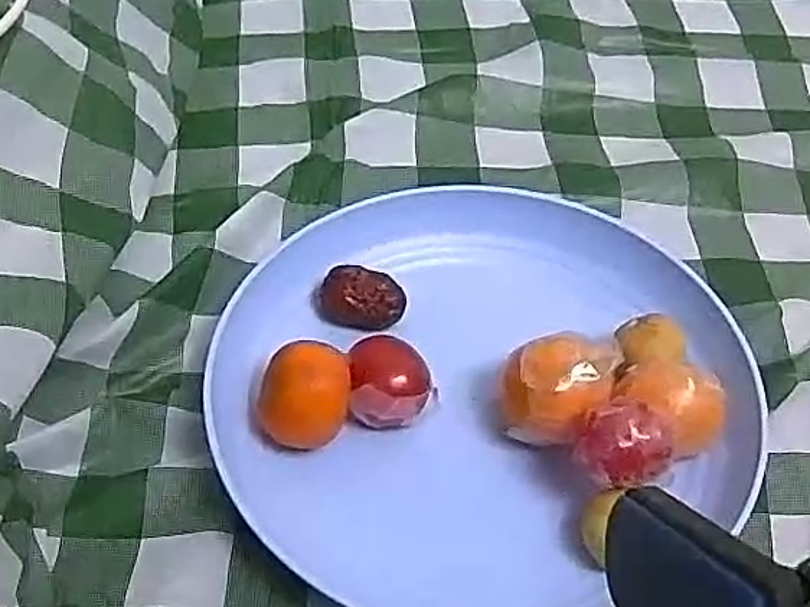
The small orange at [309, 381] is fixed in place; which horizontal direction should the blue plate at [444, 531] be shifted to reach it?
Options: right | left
left
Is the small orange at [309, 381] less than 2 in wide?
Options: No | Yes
Yes
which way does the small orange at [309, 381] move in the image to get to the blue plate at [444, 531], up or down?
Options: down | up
down
